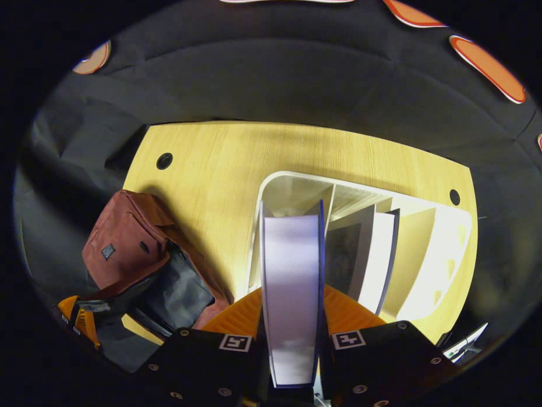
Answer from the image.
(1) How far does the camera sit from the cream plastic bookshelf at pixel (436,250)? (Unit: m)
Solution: Close to 0.20 meters.
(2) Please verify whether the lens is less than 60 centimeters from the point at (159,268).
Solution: Yes.
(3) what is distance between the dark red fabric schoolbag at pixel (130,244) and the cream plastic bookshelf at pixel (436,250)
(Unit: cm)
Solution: About 58 centimeters.
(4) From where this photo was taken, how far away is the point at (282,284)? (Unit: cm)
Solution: Close to 11 centimeters.
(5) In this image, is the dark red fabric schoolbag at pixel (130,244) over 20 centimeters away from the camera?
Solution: Yes.
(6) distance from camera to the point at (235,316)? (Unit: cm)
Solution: Roughly 9 centimeters from the viewpoint.
